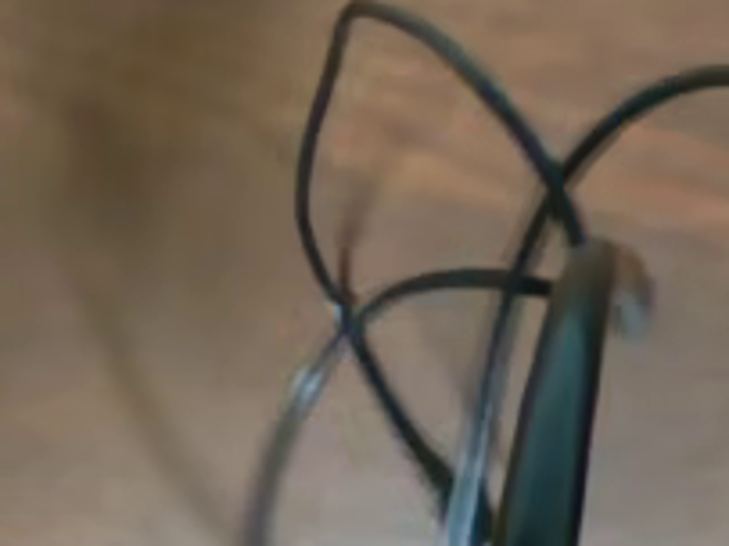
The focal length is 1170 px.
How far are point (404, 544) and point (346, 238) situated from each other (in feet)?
0.33

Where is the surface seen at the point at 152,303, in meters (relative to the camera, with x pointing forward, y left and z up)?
(0.406, 0.072, -0.011)

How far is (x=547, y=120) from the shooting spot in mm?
366

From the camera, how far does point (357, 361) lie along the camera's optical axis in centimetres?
37.5

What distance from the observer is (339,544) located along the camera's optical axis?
36.7 cm

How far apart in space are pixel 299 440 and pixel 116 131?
0.435ft

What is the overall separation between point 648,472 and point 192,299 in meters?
0.16

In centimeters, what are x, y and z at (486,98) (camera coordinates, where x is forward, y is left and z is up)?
(37.3, -4.0, 5.5)

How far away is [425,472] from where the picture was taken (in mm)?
361

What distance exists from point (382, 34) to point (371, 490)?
0.493 ft

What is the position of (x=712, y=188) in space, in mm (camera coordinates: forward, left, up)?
(343, -104, 25)

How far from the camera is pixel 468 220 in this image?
370 millimetres

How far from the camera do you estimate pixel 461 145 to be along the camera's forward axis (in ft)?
1.23

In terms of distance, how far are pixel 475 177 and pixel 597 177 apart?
0.04 meters

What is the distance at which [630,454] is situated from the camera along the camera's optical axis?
339mm

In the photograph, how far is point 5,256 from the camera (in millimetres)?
432

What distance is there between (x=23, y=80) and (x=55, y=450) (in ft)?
0.45

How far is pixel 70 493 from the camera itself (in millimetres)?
406
